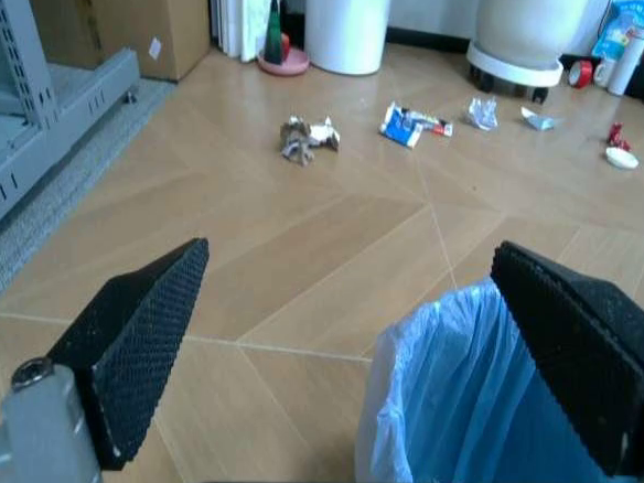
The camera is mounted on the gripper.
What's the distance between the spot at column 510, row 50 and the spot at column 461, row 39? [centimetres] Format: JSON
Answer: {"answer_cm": 48}
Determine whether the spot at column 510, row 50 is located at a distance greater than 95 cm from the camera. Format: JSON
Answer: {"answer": true}
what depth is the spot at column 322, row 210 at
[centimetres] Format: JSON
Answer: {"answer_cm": 81}
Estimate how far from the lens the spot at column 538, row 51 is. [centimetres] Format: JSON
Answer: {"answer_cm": 137}
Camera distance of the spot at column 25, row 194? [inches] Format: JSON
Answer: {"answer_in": 29}
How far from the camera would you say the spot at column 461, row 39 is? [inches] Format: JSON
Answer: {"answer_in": 72}
